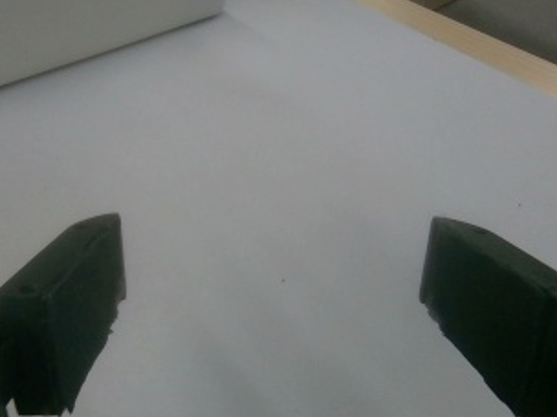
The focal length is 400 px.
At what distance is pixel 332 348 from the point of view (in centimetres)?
19.2

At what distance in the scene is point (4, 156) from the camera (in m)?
0.25

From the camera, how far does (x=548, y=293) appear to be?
2.83 inches

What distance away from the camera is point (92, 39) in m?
0.31

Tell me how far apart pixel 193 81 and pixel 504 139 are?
0.755ft

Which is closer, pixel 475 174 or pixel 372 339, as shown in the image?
pixel 372 339

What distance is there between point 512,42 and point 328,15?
1.70 m

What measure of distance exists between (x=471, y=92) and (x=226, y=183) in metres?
0.21

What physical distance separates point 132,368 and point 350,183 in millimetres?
164

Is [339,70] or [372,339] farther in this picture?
[339,70]

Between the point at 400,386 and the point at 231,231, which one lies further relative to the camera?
the point at 231,231

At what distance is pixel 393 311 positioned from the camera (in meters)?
0.21

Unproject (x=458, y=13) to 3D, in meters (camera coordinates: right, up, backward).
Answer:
(0.806, 0.881, -1.881)

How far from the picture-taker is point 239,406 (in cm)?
17.2

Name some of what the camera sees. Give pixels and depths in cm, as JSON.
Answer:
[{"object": "bin", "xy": [32, 35], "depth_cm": 27.5}]

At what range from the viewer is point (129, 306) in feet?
0.64

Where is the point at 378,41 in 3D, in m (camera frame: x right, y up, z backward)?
(0.088, 0.149, -0.364)

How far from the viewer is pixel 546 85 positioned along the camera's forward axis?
335 millimetres
